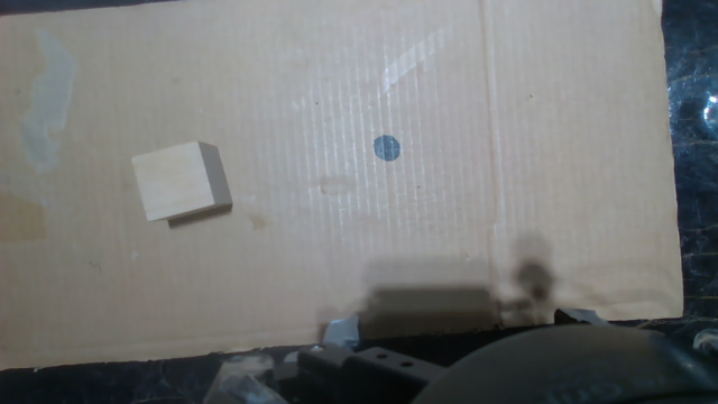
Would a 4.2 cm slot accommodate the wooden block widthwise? no
